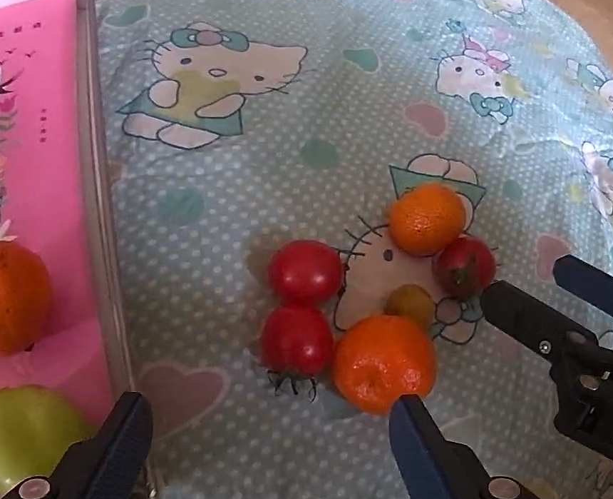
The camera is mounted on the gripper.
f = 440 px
### Which of these is closer to the viewer: the spot at (515, 463) or the spot at (586, 334)?
1: the spot at (586, 334)
2: the spot at (515, 463)
1

### Depth check: is the spot at (103, 298) in front of the spot at (227, 199) from the camera's point of view?
1: Yes
2: No
1

### How far off is the spot at (296, 487) from whoever took this picture?
1: 28 cm
2: 15 cm
2

### What's the depth of the spot at (268, 480) in this frame?
1: 15 cm
2: 7 cm
3: 33 cm
1

### What depth does the camera see the spot at (130, 317) at?
1: 75 cm
2: 16 cm
3: 35 cm
4: 161 cm
2

### How far is the spot at (296, 487) to the spot at (268, 480)? A rough figure will do.
1 cm

